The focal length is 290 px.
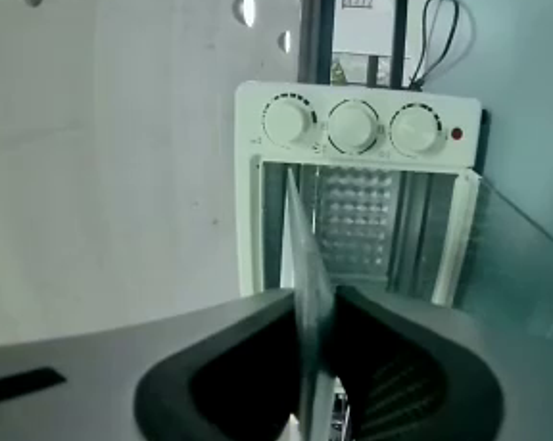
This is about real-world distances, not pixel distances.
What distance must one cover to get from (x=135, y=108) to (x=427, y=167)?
379.9 centimetres

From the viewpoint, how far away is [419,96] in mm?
228

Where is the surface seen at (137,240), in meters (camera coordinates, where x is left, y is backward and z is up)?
(1.786, -3.734, -0.302)

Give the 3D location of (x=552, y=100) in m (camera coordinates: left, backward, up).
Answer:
(-0.208, -0.145, 0.081)

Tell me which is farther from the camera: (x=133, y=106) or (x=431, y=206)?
(x=133, y=106)

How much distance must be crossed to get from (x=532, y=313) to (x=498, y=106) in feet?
0.664

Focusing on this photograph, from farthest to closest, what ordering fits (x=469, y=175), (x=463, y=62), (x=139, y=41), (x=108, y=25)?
(x=139, y=41)
(x=108, y=25)
(x=463, y=62)
(x=469, y=175)

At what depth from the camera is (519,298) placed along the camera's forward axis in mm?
197

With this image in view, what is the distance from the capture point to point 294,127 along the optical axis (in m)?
0.261

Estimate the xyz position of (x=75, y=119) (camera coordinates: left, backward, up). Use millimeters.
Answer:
(2055, -2594, 894)

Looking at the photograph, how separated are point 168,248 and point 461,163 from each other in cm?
445.0

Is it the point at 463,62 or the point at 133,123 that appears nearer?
the point at 463,62

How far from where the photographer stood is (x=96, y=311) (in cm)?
318.8

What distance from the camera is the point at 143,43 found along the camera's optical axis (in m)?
3.053

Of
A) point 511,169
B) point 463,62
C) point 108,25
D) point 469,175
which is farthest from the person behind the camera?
point 108,25

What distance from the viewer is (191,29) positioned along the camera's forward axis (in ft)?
12.108

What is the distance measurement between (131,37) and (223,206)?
10.646 ft

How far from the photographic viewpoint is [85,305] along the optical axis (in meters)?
3.030

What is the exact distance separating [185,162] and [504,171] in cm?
454.9

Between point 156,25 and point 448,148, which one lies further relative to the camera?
point 156,25

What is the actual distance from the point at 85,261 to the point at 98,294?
430 mm

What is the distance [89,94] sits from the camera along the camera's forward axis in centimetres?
265.2

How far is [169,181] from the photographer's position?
4172 millimetres
